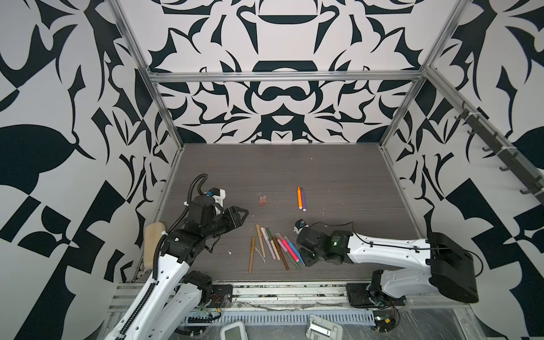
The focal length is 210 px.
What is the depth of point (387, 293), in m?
0.62
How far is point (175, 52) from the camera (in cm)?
88.3
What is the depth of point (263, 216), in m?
0.96
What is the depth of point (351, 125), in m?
1.19
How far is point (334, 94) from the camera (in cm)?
104.9
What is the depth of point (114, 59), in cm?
77.0
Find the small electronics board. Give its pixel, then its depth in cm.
(383, 319), 71.7 cm
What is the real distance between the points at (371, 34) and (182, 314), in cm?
113.4
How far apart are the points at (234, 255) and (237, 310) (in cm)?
18.5
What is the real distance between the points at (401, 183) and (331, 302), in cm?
71.1
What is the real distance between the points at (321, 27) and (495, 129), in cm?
66.0
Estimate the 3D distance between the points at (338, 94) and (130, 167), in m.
0.98
